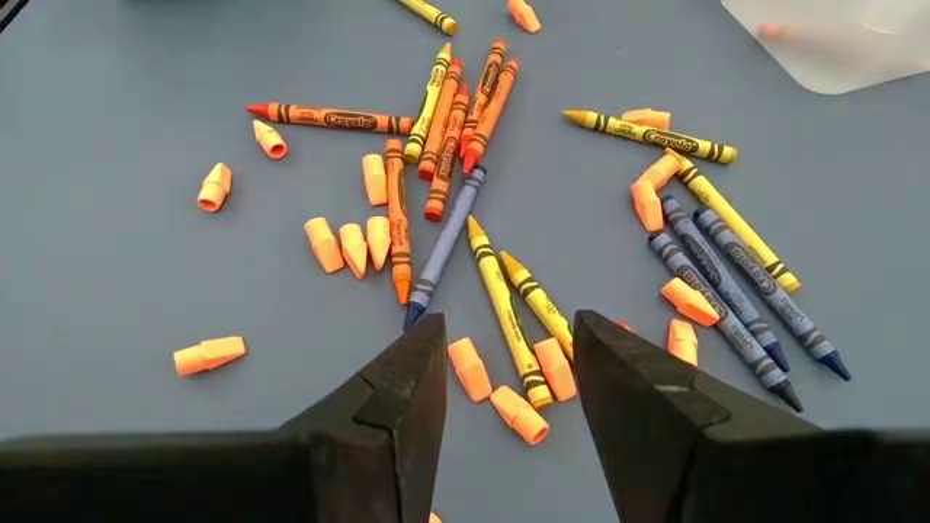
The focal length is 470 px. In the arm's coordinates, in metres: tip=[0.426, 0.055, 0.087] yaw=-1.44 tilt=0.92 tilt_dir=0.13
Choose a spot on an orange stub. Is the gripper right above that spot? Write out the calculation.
Orange stub: pixel (218, 182)
Spot straight below the gripper: (488, 428)
Offset right in the image: about -0.129 m
Offset up in the image: about 0.111 m
Image right, in the arm's axes = (cos(yaw), sin(yaw)) = (cos(-1.44), sin(-1.44)) = (0.130, -0.991)
Image up, in the arm's axes = (-sin(yaw), cos(yaw)) = (0.991, 0.130)
Move = offset right * image right + offset up * image up = -0.129 * (0.130, -0.991) + 0.111 * (0.991, 0.130) = (0.093, 0.142) m
New position = tip + move = (0.426, 0.055) + (0.093, 0.142) = (0.519, 0.197) m
Length of the move = sqrt(0.093^2 + 0.142^2) = 0.170 m
Lined up (within 0.02 m)? 0.170 >= 0.02, so no
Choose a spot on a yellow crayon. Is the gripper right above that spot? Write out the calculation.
Yellow crayon: pixel (525, 361)
Spot straight below the gripper: (488, 428)
Offset right in the image: about 0.015 m
Offset up in the image: about 0.025 m
Image right, in the arm's axes = (cos(yaw), sin(yaw)) = (cos(-1.44), sin(-1.44)) = (0.130, -0.991)
Image up, in the arm's axes = (-sin(yaw), cos(yaw)) = (0.991, 0.130)
Move = offset right * image right + offset up * image up = 0.015 * (0.130, -0.991) + 0.025 * (0.991, 0.130) = (0.027, -0.012) m
New position = tip + move = (0.426, 0.055) + (0.027, -0.012) = (0.453, 0.043) m
Length of the move = sqrt(0.027^2 + (-0.012)^2) = 0.030 m
Lined up (within 0.02 m)? 0.030 >= 0.02, so no
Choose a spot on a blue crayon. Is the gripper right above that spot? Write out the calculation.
Blue crayon: pixel (802, 327)
Spot straight below the gripper: (488, 428)
Offset right in the image: about 0.138 m
Offset up in the image: about 0.041 m
Image right, in the arm's axes = (cos(yaw), sin(yaw)) = (cos(-1.44), sin(-1.44)) = (0.130, -0.991)
Image up, in the arm's axes = (-sin(yaw), cos(yaw)) = (0.991, 0.130)
Move = offset right * image right + offset up * image up = 0.138 * (0.130, -0.991) + 0.041 * (0.991, 0.130) = (0.059, -0.131) m
New position = tip + move = (0.426, 0.055) + (0.059, -0.131) = (0.485, -0.076) m
Length of the move = sqrt(0.059^2 + (-0.131)^2) = 0.144 m
Lined up (within 0.02 m)? 0.144 >= 0.02, so no
